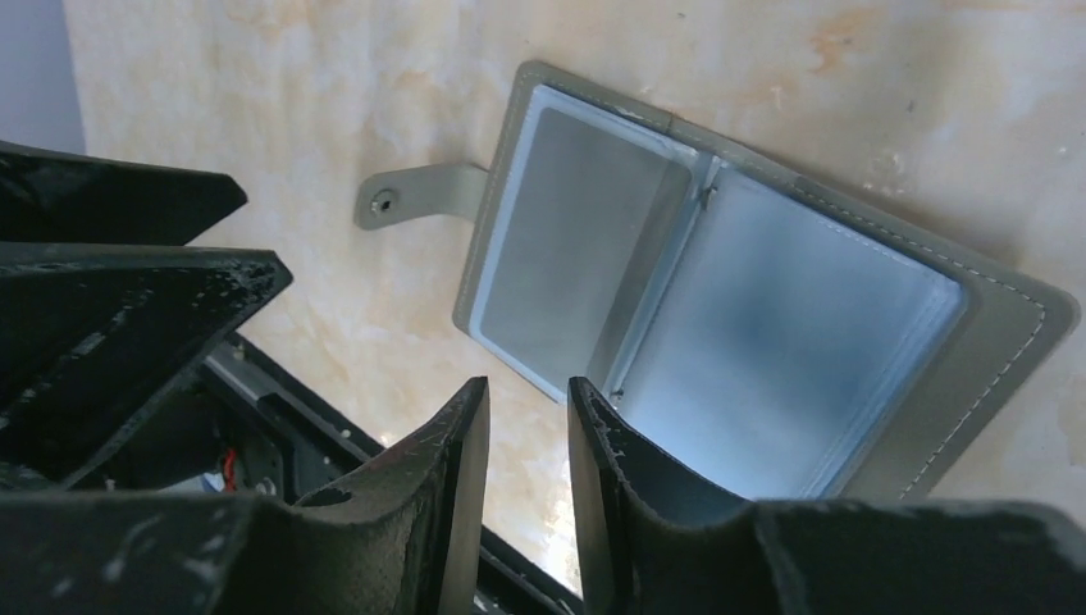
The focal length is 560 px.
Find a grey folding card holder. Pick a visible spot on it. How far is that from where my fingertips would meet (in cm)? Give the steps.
Where the fingertips would meet: pixel (528, 387), depth ≈ 14.9 cm
Grey folding card holder: pixel (808, 342), depth ≈ 13.6 cm
Forward = object depth - fingertip depth = 13.6 - 14.9 = -1.3 cm
Right of the fingertips ≈ 6.9 cm
Down from the fingertips ≈ -1.3 cm
Straight-line distance = √(forward² + right² + down²) = √((-1.3)² + 6.9² + (-1.3)²) = 7.1 cm
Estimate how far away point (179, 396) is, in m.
0.384
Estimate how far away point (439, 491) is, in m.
0.078
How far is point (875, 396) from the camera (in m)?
0.131
